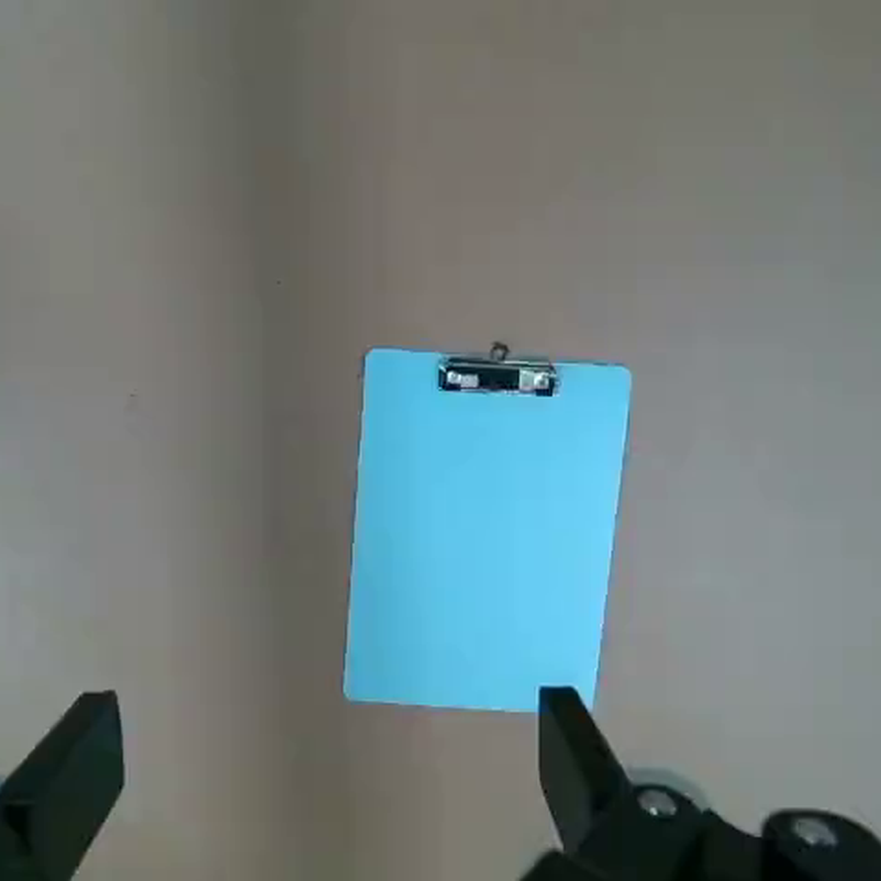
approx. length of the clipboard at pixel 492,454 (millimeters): 321
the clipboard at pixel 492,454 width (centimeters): 22.4
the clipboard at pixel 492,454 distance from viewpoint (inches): 23.6
